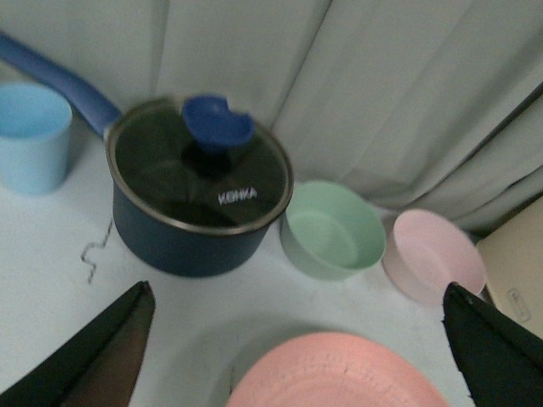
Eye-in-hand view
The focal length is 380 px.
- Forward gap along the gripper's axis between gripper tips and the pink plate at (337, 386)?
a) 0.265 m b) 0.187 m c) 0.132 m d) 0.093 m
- c) 0.132 m
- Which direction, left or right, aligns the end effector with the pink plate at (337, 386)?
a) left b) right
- b) right
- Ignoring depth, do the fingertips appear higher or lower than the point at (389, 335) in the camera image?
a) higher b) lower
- a) higher
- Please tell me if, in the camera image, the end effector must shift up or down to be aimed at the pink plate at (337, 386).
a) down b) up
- a) down
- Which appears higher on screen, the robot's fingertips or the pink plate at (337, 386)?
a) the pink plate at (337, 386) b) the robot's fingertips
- b) the robot's fingertips
